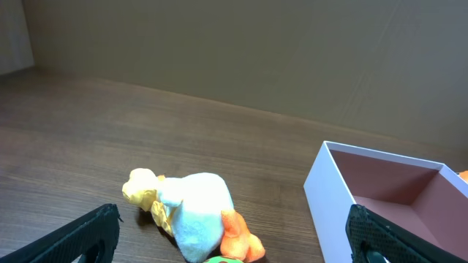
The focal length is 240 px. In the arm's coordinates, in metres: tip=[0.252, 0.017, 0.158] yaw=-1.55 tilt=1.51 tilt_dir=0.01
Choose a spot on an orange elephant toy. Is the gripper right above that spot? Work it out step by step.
Orange elephant toy: pixel (243, 248)
Spot straight below the gripper: below the image
Error right in the image ≈ 0.038 m
Error up in the image ≈ 0.085 m
Image right, in the arm's axes = (cos(yaw), sin(yaw)) = (cos(-1.55), sin(-1.55)) = (0.021, -1.000)
Image up, in the arm's axes = (-sin(yaw), cos(yaw)) = (1.000, 0.021)
Move = error right × image right + error up × image up = 0.038 × (0.021, -1.000) + 0.085 × (1.000, 0.021) = (0.086, -0.036) m
Target = tip + move = (0.252, 0.017) + (0.086, -0.036) = (0.338, -0.019) m
Length of the move = √(0.086² + (-0.036)²) = 0.093 m
Lined up (within 0.02 m)? 0.093 ≥ 0.02, so no
